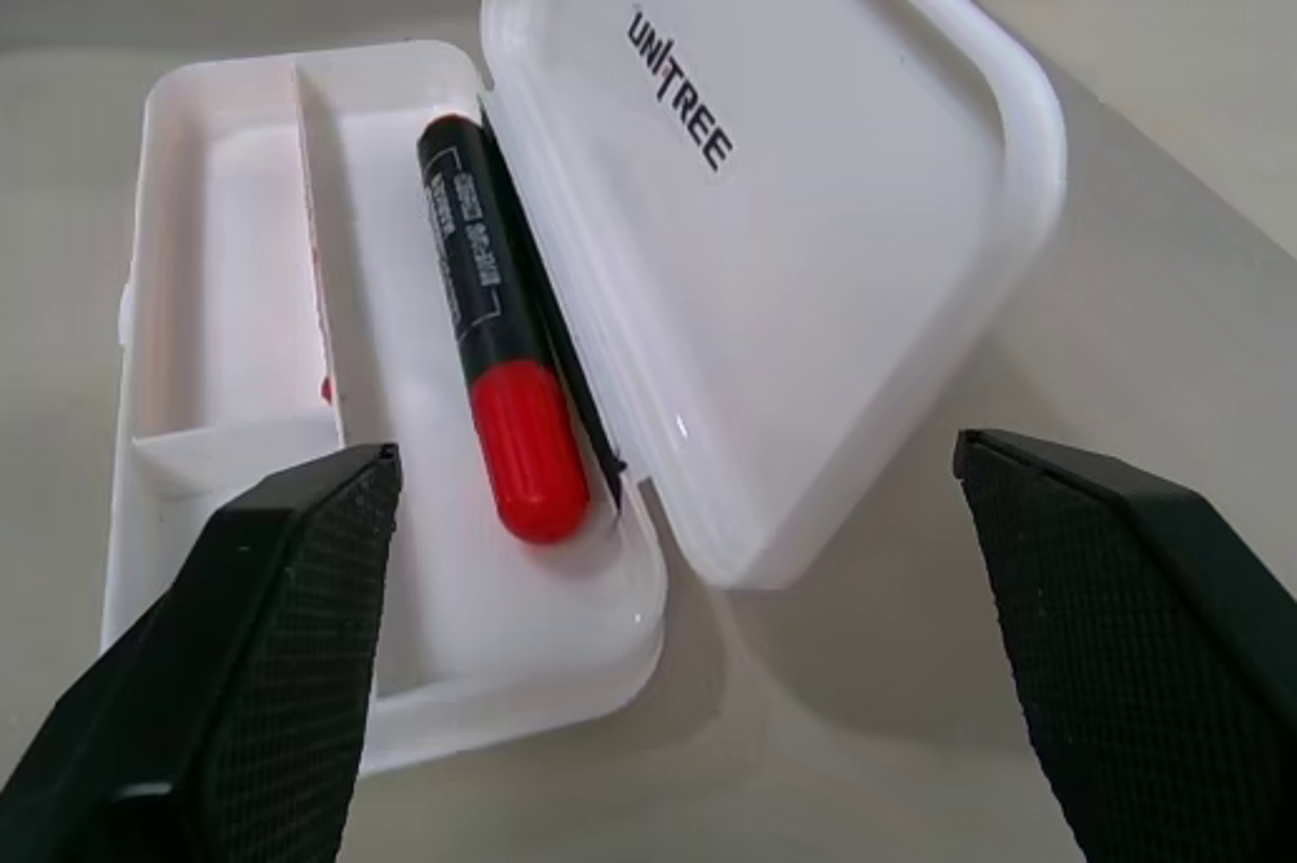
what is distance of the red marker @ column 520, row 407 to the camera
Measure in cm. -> 17.1
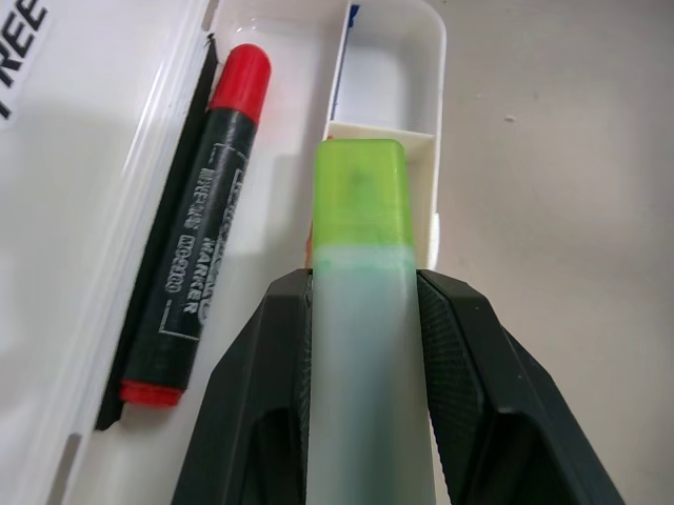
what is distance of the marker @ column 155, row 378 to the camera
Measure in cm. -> 10.3
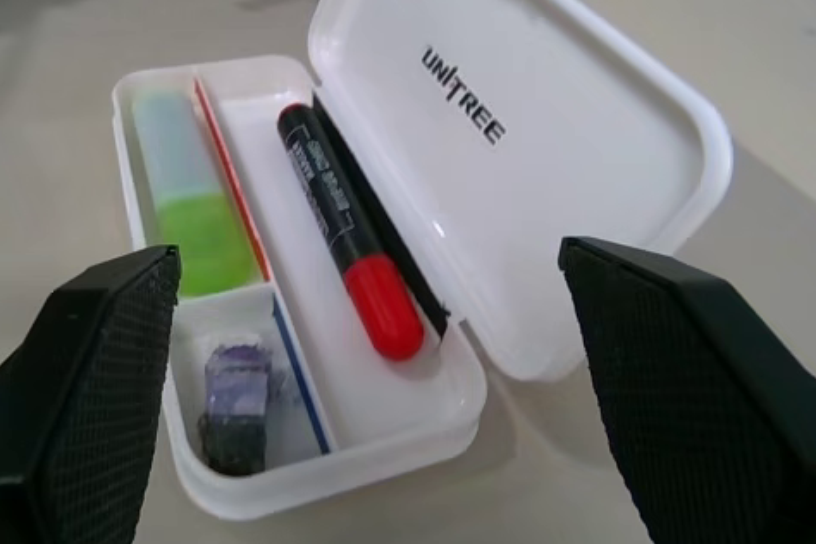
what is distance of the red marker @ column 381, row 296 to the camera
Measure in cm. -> 19.8
